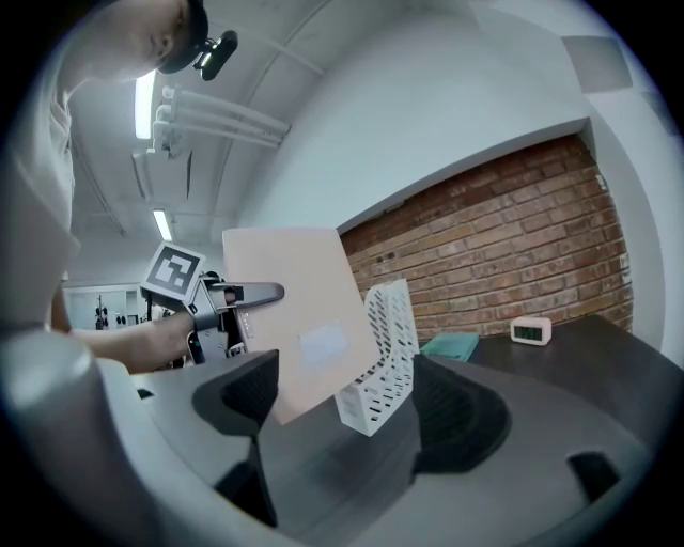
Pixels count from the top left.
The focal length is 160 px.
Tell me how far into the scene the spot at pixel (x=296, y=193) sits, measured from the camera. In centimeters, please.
about 118 centimeters
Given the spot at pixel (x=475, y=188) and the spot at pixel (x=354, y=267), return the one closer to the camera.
the spot at pixel (x=475, y=188)
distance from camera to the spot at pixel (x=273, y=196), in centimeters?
about 152 centimeters
